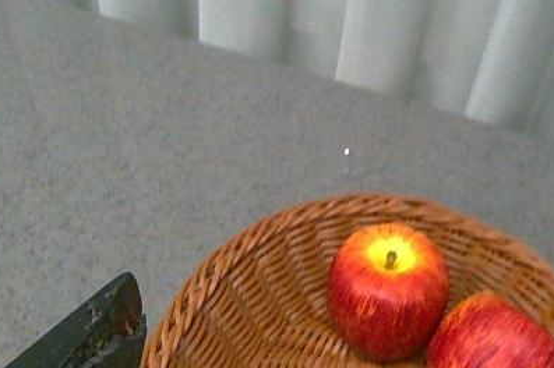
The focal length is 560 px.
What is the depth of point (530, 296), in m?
0.324
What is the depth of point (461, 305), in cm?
29.0
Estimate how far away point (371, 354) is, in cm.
30.9
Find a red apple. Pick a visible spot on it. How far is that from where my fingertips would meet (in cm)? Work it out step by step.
Where the fingertips would meet: at (363, 281), depth ≈ 10.2 cm
Red apple: at (388, 275), depth ≈ 29.6 cm
Forward = object depth − fingertip depth = 29.6 − 10.2 = 19.4 cm
Right of the fingertips ≈ 3.0 cm
Down from the fingertips ≈ 3.8 cm
Distance = √(forward² + right² + down²) = √(19.4² + 3.0² + 3.8²) = 20.0 cm
